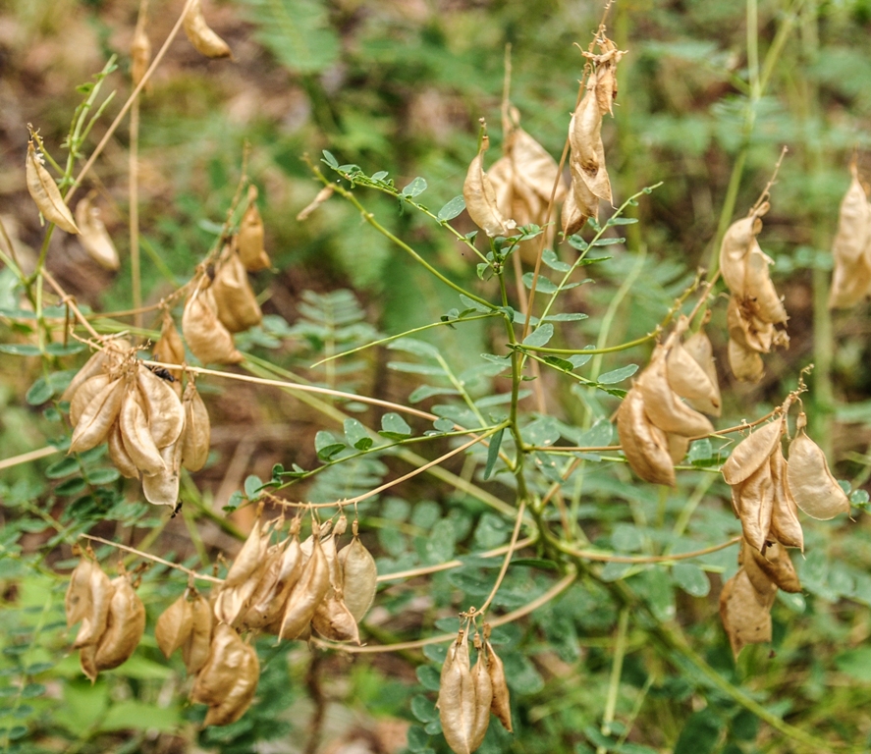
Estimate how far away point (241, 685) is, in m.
0.671
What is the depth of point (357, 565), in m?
0.653
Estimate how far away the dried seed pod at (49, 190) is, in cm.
66.1
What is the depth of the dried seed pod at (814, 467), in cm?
64.1
